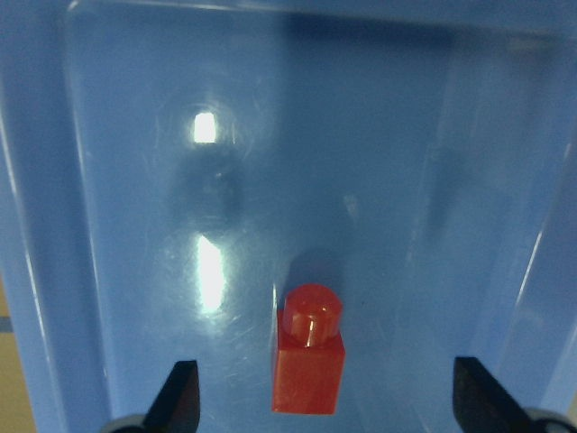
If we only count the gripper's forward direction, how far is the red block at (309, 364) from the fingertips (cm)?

2.7 cm

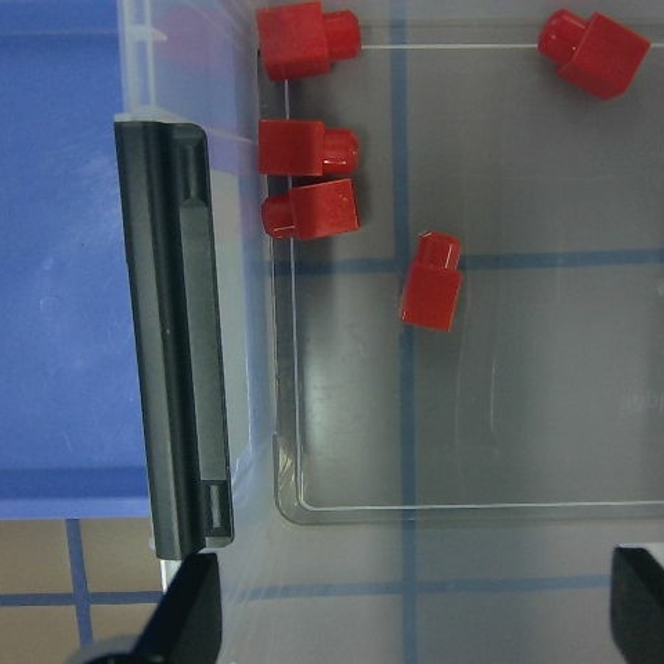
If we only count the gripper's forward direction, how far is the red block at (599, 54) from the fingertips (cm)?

22.7 cm

